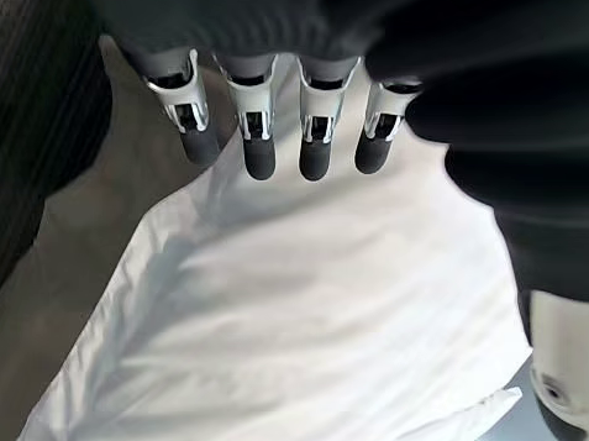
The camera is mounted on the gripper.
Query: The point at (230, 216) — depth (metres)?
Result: 0.278 metres.
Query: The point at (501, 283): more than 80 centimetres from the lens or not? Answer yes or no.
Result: No.
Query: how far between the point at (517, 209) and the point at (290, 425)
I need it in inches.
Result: 11.9 inches.
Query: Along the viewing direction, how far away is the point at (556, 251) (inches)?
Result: 3.1 inches.
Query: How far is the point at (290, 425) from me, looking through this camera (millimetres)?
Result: 315 millimetres.
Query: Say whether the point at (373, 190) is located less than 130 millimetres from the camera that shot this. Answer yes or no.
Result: No.
